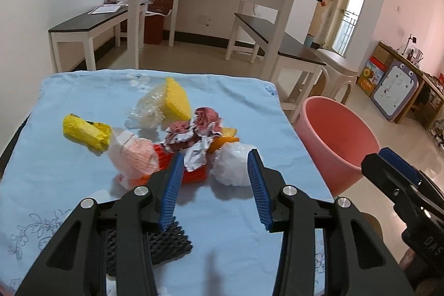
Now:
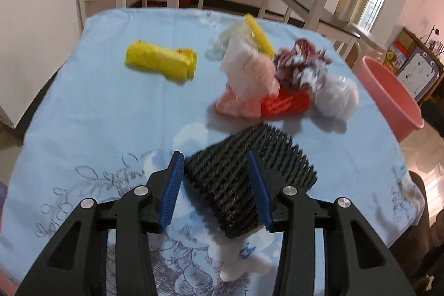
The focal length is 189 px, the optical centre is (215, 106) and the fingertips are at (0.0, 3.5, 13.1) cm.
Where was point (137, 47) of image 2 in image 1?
[69, 121]
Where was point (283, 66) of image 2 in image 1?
[169, 144]
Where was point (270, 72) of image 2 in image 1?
[142, 159]
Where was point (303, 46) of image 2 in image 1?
[199, 118]
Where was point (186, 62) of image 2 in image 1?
[99, 139]
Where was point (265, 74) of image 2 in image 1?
[135, 162]
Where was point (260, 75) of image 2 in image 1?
[132, 163]
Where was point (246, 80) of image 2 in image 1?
[125, 165]
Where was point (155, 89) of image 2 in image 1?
[79, 158]
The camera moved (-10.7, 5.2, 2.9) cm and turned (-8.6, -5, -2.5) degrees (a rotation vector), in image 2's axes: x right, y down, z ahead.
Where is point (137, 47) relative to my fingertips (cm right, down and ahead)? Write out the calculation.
Same point in image 1: (69, 121)
Lens distortion: too large to triangulate
Depth by eye ≈ 21.5 cm
Right of the camera ≈ -9.8 cm
Down from the camera ≈ -7.4 cm
Offset = (right, down, depth) − fingertips = (-9.8, -7.4, 21.5) − (0.0, 3.5, 13.1) = (-9.8, -10.9, 8.4) cm
If I closed now, would that point be between the fingertips? no
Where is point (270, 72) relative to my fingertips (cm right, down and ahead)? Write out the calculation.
Same point in image 1: (142, 159)
Lens distortion: too large to triangulate
Depth by eye ≈ 15.8 cm
Right of the camera ≈ 4.8 cm
Down from the camera ≈ -3.0 cm
Offset = (right, down, depth) − fingertips = (4.8, -3.0, 15.8) − (0.0, 3.5, 13.1) = (4.8, -6.5, 2.7) cm
If I closed now, would that point be between the fingertips? no
